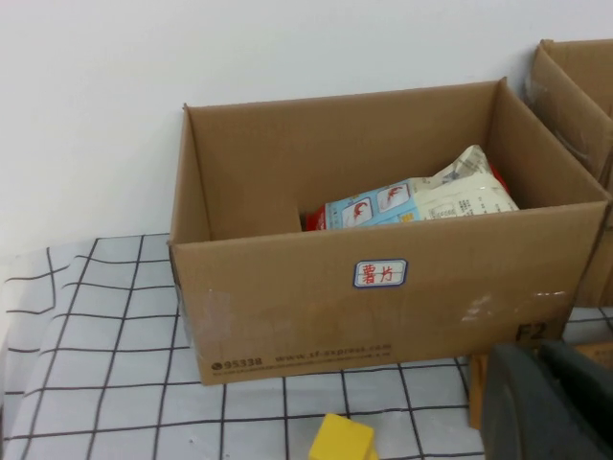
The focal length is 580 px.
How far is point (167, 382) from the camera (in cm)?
47.9
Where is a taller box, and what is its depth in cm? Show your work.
Position in the image: (278, 306)
Opposite edges: (170, 248), (605, 211)
Size in pixels = √((605 − 170)² + (248 − 211)²) = 437 px
Actual size ≈ 30.1 cm
Distance = focal length × actual size / size in pixels = 580 × 30.1 / 437 = 39.9 cm
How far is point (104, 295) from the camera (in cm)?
56.4
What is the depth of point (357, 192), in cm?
61.4
